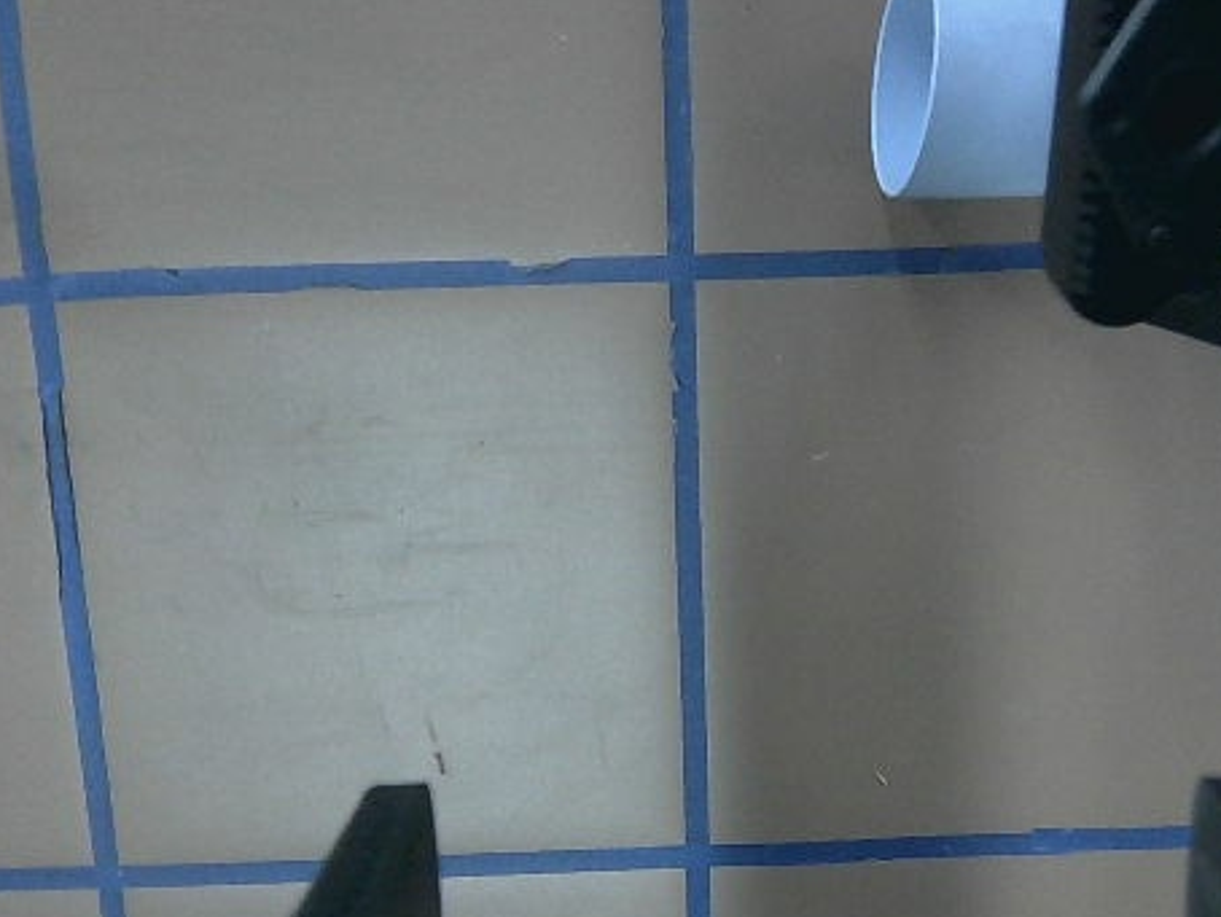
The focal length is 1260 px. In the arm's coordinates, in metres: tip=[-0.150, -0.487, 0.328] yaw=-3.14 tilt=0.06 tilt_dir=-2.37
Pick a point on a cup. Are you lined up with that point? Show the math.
Cup: pixel (972, 108)
Where the gripper would land: (735, 462)
Gap right in the picture ≈ 0.070 m
Gap up in the picture ≈ 0.117 m
Picture right, in the arm's axes = (cos(yaw), sin(yaw)) = (cos(-3.14), sin(-3.14)) = (-1.000, -0.002)
Picture up, in the arm's axes = (-sin(yaw), cos(yaw)) = (0.002, -1.000)
Move = gap right · picture right + gap up · picture up = 0.070 · (-1.000, -0.002) + 0.117 · (0.002, -1.000) = (-0.070, -0.117) m
Target = tip + move = (-0.150, -0.487) + (-0.070, -0.117) = (-0.220, -0.604) m
Distance to move = √((-0.070)² + (-0.117)²) = 0.136 m
Lined up (within 0.02 m)? 0.136 ≥ 0.02, so no
